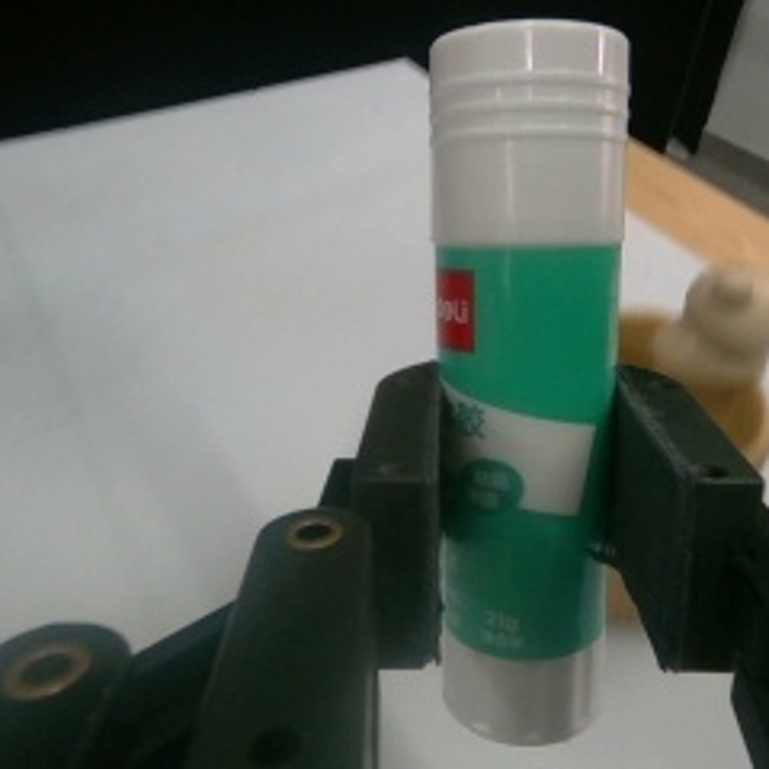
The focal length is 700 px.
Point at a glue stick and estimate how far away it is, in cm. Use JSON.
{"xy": [527, 75], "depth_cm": 7.5}
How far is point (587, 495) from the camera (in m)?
0.088
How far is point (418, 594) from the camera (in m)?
0.072
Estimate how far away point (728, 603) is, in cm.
7.2
